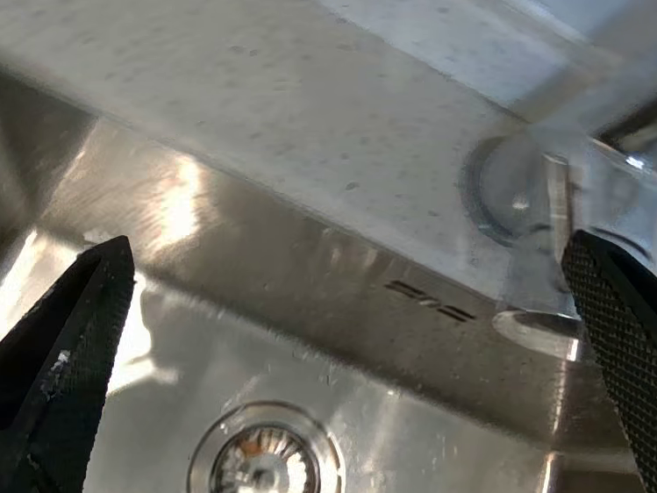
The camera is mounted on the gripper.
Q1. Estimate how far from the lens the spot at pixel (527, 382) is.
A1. Its depth is about 37.0cm.

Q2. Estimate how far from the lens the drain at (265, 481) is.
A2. Its depth is about 41.6cm.

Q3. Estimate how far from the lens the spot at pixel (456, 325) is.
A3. Its depth is about 31.8cm.

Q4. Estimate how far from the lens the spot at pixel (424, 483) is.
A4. Its depth is about 45.8cm.

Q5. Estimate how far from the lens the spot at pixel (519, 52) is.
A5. Its depth is about 26.4cm.

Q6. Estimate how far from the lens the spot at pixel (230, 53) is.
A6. Its depth is about 24.9cm.

